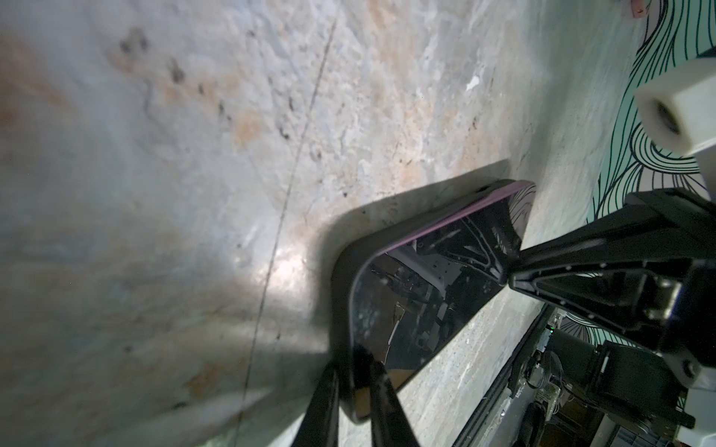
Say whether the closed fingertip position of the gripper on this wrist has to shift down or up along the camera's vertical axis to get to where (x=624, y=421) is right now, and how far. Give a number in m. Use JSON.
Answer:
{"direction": "down", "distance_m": 0.157}

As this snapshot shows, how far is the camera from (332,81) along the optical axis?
0.218ft

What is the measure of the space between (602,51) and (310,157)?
35.3 centimetres

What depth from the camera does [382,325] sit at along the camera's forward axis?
0.295 ft

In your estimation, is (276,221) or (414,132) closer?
(276,221)

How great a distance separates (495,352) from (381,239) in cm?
25.7

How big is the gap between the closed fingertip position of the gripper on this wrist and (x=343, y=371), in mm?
8

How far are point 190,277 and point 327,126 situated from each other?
4.8 cm

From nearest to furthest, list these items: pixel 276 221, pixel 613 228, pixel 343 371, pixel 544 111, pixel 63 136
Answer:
pixel 63 136 < pixel 276 221 < pixel 343 371 < pixel 613 228 < pixel 544 111

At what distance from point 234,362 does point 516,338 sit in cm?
36.4

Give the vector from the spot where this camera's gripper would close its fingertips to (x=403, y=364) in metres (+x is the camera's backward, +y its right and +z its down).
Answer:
(-0.011, 0.022, 0.002)

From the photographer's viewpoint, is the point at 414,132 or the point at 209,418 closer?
the point at 209,418

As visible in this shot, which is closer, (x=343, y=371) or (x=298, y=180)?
(x=298, y=180)

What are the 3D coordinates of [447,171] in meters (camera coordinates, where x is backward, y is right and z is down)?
(-0.115, 0.044, -0.025)

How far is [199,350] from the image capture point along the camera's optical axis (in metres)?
0.061

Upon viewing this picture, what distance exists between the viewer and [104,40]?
39 millimetres

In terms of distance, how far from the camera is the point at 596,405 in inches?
12.65

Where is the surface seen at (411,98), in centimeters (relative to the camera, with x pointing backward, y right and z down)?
(-8.8, 2.1, -4.3)

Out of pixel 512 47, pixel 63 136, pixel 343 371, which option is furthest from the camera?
pixel 512 47

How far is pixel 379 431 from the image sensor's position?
2.54 inches

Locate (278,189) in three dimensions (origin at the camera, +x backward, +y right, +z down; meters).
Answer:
(-0.064, -0.019, -0.010)

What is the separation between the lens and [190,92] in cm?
4.8

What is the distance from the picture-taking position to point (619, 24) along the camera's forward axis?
0.272m

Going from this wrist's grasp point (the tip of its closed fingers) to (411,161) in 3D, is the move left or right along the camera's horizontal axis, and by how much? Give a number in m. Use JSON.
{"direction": "right", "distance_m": 0.023}

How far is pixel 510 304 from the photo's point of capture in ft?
0.836

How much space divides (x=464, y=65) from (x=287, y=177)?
0.090 metres

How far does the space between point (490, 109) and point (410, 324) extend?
108mm
